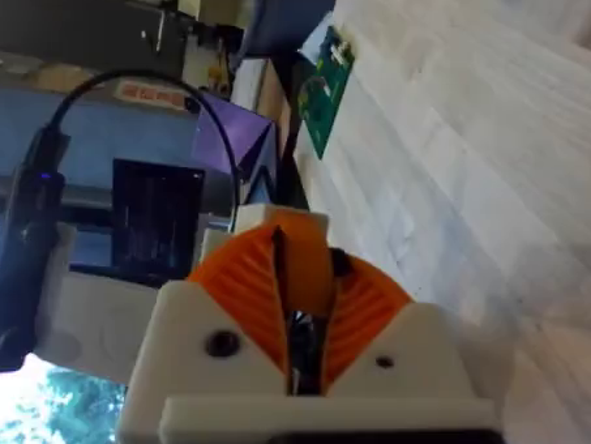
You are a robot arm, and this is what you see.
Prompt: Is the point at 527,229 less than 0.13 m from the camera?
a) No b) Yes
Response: a

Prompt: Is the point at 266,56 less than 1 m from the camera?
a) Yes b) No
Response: b

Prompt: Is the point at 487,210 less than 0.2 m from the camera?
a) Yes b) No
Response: b

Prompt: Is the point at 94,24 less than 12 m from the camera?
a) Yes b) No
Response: a

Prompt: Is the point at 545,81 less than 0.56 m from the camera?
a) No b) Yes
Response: b

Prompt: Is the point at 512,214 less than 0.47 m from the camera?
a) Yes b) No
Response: a

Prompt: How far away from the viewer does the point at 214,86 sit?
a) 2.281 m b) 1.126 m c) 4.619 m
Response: c

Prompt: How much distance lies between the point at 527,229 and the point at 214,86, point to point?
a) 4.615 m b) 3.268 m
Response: a

